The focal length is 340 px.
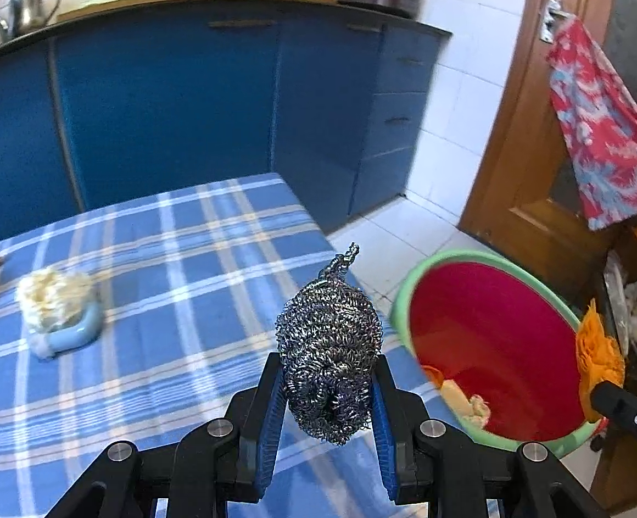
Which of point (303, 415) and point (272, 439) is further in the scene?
point (303, 415)

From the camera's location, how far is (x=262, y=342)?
0.236 m

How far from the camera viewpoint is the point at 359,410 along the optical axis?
0.346ft

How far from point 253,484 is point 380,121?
115.6 cm

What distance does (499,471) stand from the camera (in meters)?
0.062

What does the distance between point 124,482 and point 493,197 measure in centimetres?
137.2

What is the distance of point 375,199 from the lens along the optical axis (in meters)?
1.346

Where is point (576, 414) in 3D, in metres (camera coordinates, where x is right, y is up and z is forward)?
(0.268, -0.159, 0.249)

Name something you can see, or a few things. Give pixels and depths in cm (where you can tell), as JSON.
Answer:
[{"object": "checked tablecloth", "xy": [145, 394], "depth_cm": 19.2}, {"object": "bin", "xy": [486, 339], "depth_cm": 41.5}, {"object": "wrapper", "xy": [597, 350], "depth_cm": 13.3}, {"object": "steel wool scrubber", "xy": [329, 339], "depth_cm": 10.8}, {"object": "blue ring", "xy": [78, 335]}]

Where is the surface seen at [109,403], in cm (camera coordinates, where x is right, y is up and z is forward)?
(-14.2, -9.5, 18.1)

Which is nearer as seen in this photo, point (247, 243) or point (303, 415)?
point (303, 415)

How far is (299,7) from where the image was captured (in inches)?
23.83

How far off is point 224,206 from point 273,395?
301 millimetres

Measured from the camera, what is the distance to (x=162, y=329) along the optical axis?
23.3 cm

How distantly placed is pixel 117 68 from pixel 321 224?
2.747 ft

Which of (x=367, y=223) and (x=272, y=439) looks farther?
(x=367, y=223)

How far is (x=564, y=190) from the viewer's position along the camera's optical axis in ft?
3.148

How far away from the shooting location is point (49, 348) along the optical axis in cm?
19.1
